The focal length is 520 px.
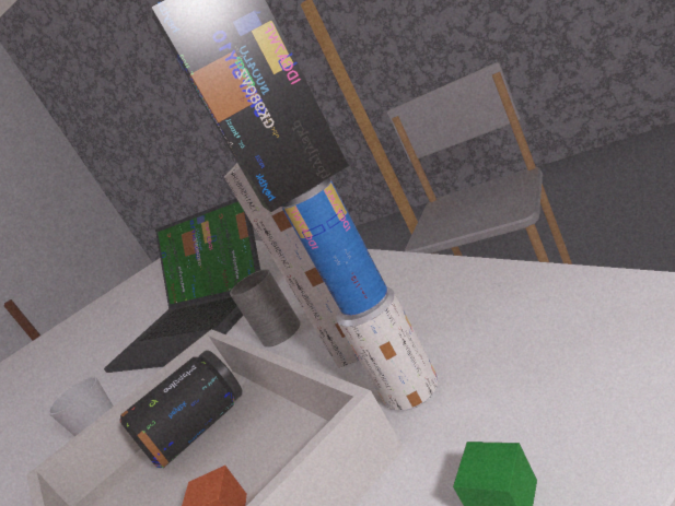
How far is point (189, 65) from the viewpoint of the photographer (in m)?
0.414

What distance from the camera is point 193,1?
0.405 meters

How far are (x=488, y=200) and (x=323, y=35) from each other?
4.142ft

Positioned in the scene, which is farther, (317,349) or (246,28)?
(317,349)

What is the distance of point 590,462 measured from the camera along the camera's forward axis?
0.397 meters

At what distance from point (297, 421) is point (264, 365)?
81mm

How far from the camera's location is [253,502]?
41.9 centimetres

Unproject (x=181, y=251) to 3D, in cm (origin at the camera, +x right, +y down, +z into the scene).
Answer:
(-36.8, -0.2, 120.8)

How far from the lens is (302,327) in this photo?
83.8 centimetres

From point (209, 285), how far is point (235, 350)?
0.471 metres

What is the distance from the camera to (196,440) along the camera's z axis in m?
0.682

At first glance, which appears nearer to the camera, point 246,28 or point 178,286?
point 246,28

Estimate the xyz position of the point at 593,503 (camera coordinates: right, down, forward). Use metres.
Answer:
(0.181, 0.178, 0.369)

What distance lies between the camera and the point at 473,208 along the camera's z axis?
5.830 ft

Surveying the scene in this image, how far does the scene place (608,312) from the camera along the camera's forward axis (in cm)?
53.2

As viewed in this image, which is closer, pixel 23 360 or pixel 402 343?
pixel 402 343

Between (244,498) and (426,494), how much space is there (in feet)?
0.658
